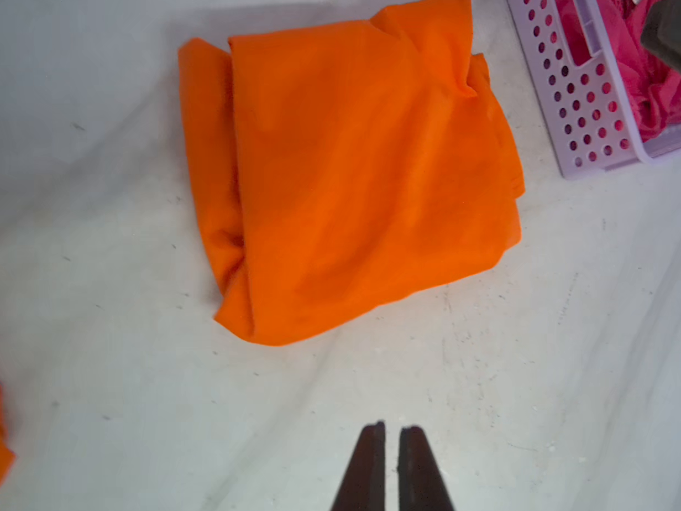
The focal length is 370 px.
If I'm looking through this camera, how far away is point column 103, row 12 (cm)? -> 24.1 cm.
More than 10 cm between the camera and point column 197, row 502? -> Yes.
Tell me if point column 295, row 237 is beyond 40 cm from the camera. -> No.
